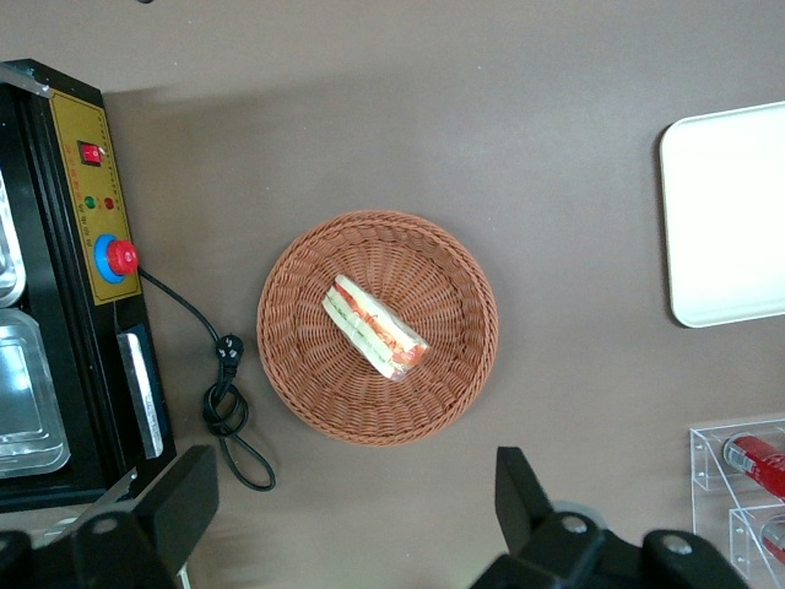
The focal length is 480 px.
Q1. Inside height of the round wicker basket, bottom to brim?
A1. about 43 mm

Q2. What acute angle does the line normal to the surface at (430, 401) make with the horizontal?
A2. about 45°

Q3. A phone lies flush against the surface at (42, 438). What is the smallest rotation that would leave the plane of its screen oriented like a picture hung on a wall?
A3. about 83°

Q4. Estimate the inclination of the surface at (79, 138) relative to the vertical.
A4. about 3°

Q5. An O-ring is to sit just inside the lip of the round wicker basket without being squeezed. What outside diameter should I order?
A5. about 274 mm

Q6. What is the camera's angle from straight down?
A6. about 8°

